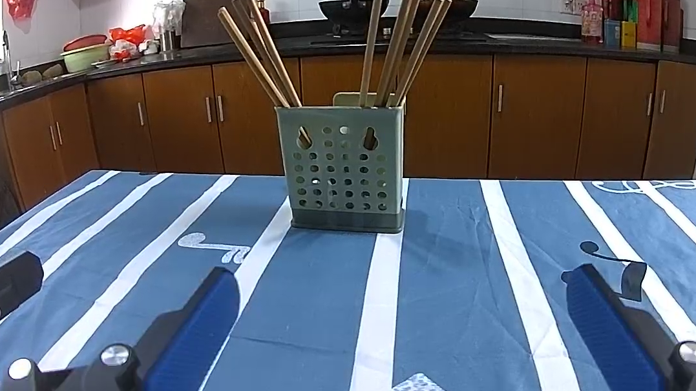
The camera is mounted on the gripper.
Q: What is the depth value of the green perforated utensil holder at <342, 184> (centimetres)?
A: about 42.1 cm
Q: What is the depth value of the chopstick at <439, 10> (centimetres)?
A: about 31.8 cm
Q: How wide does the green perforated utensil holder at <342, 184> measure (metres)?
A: about 0.129 m
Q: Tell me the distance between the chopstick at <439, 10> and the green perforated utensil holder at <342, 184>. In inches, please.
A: about 8.2 in
